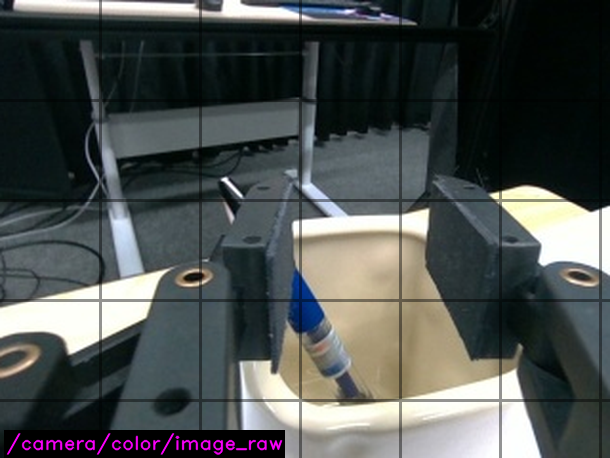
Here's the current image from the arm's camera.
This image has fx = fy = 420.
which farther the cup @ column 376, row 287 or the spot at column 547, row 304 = cup @ column 376, row 287
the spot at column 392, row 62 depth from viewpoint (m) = 2.19
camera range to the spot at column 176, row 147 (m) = 1.52
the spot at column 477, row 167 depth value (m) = 1.32
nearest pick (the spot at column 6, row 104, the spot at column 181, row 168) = spot at column 6, row 104
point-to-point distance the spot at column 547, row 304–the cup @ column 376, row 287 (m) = 0.10
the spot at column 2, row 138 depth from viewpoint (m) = 1.37
